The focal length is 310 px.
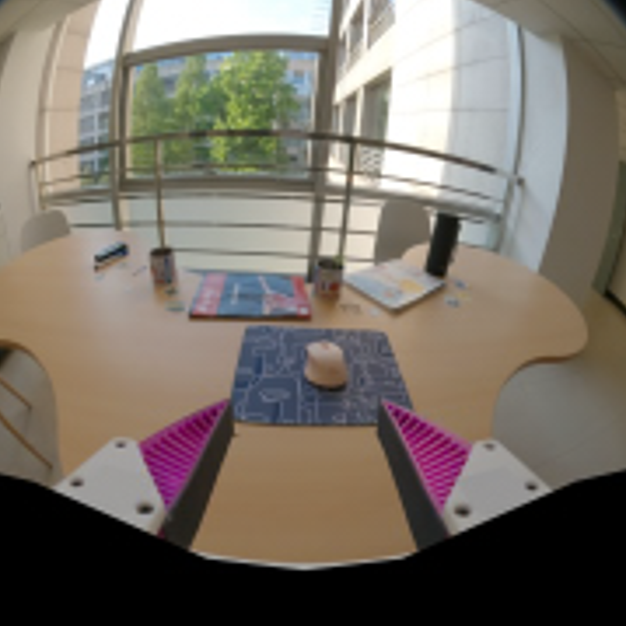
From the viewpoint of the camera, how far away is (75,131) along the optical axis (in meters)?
1.582

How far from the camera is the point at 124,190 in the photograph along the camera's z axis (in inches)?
74.55

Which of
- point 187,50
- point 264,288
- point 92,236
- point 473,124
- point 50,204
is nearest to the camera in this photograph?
point 264,288

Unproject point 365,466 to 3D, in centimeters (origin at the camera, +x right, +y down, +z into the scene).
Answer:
(7.6, 22.1, 39.5)

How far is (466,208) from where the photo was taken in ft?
6.912

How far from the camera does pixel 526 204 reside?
1.817 m

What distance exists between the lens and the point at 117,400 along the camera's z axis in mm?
429

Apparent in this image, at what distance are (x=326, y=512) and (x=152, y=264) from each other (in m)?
0.712

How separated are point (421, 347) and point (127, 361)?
606 millimetres

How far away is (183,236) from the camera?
6.874 ft

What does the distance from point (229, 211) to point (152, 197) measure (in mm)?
620

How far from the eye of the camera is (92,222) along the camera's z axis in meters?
1.987

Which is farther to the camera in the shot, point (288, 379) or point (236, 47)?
point (236, 47)

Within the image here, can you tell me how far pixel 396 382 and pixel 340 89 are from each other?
7.001 feet

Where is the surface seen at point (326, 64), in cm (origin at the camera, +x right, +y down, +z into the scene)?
(10.3, -156.9, 146.6)

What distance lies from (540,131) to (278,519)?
2.640 meters

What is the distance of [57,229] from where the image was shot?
1235 mm

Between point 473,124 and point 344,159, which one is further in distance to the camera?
point 473,124

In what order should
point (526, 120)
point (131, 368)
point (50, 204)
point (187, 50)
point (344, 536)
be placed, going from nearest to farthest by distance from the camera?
1. point (344, 536)
2. point (131, 368)
3. point (187, 50)
4. point (526, 120)
5. point (50, 204)

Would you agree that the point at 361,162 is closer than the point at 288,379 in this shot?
No

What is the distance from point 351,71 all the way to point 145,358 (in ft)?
7.797

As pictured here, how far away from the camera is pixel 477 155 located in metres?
2.309

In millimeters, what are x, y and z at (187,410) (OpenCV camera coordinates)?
(-199, 160, 444)
